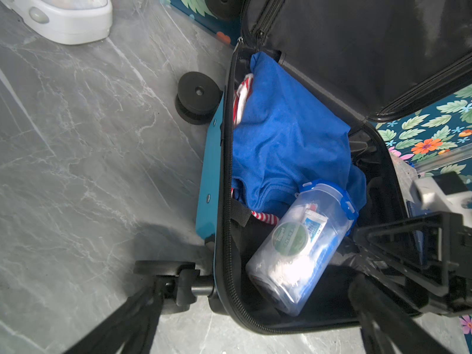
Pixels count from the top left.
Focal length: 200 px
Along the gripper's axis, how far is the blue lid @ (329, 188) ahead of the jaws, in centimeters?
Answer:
The blue lid @ (329, 188): 14.5 centimeters.
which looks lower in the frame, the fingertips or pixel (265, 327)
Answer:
In the frame, pixel (265, 327) appears lower than the fingertips.
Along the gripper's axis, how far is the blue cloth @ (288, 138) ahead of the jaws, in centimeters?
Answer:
The blue cloth @ (288, 138): 21.4 centimeters.
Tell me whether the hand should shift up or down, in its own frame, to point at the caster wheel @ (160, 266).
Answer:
The gripper should go down.
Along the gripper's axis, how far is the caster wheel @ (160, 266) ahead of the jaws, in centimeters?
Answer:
The caster wheel @ (160, 266): 7.5 centimeters.
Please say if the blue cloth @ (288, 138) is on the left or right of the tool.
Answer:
Right, no doubt.
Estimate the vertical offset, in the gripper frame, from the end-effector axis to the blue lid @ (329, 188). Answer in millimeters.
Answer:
Move 29 millimeters down.
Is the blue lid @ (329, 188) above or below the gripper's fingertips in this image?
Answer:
The blue lid @ (329, 188) appears above the gripper's fingertips in the image.
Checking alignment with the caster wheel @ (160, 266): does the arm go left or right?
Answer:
I'm going with left.
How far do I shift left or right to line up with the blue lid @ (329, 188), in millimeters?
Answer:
Roughly 83 millimeters to the right.
